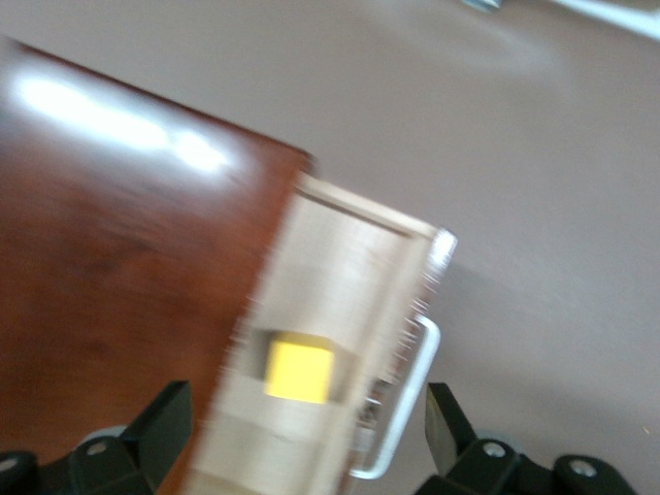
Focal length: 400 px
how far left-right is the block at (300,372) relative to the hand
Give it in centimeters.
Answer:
left: 1.9 cm
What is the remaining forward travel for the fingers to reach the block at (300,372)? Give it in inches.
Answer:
7.5 in
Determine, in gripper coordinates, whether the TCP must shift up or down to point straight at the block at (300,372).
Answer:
down
